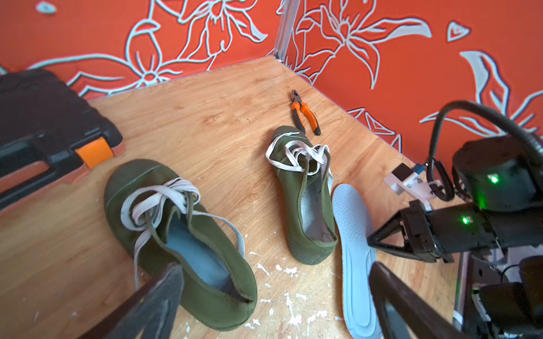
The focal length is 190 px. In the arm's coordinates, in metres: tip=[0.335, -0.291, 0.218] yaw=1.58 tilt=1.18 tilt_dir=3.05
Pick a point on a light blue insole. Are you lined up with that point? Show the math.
Light blue insole: at (355, 249)
Where the gripper would land if it went straight down: (243, 305)
Offset right in the picture ~ 0.189 m
Offset up in the picture ~ 0.082 m
Picture right, in the arm's axes = (cos(yaw), sin(yaw)) = (cos(1.58), sin(1.58)) = (-0.009, 1.000)
Picture up, in the arm's axes = (-sin(yaw), cos(yaw)) = (-1.000, -0.009)
Move = offset right * picture right + offset up * picture up = 0.189 * (-0.009, 1.000) + 0.082 * (-1.000, -0.009) = (-0.084, 0.188) m
New position = tip + move = (0.335, -0.291) + (-0.084, 0.188) = (0.251, -0.103) m
Length of the move = sqrt((-0.084)**2 + 0.188**2) = 0.206 m
Lined up (within 0.02 m)? 0.206 >= 0.02, so no
